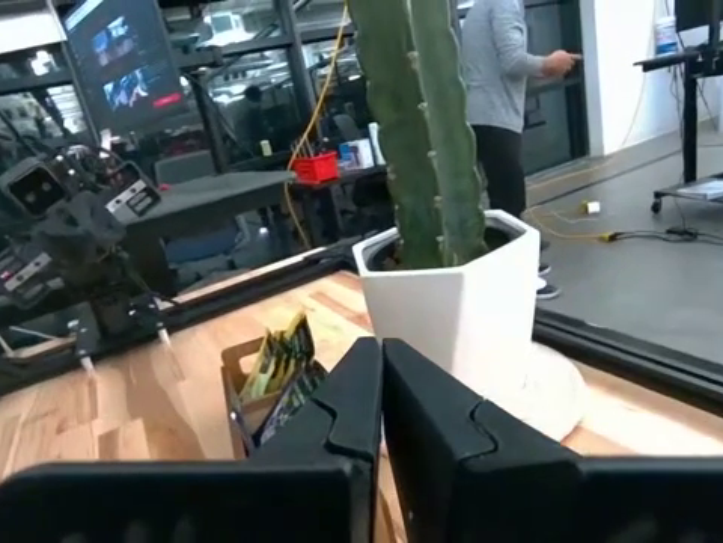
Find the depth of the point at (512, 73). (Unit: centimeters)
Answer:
212.2 cm
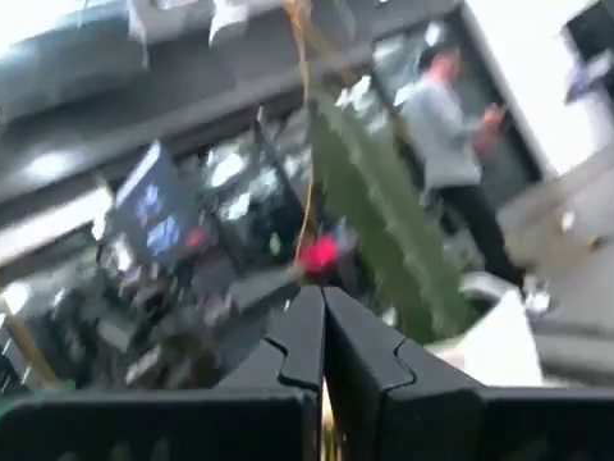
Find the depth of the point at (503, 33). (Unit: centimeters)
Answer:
458.3 cm
